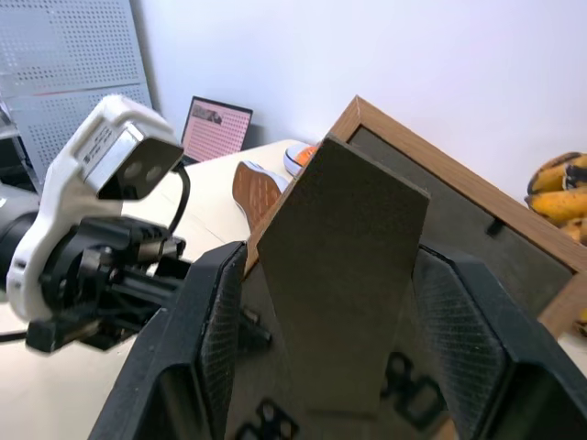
Of the spot at pixel (368, 281) and the spot at pixel (129, 362), the more distant from the viewpoint is the spot at pixel (368, 281).
The camera depth at the spot at pixel (18, 239) is 18.3 cm.
In this photo, of the spot at pixel (473, 322) and the spot at pixel (559, 215), the more distant one is the spot at pixel (559, 215).
In camera coordinates, the spot at pixel (398, 414) has a depth of 14.3 cm.
The estimated depth of the spot at pixel (301, 324) from the camera is 11.4 cm.
